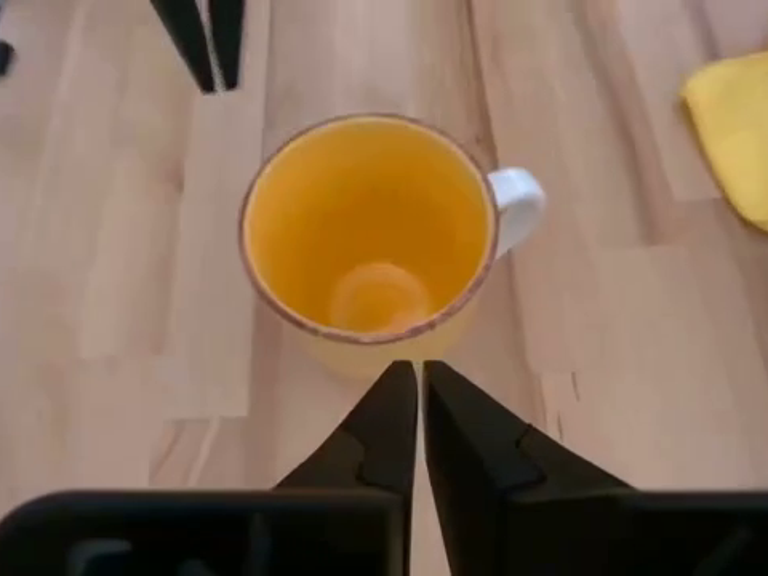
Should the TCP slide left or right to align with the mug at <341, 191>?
Left.
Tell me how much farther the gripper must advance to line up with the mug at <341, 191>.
11.2 cm.
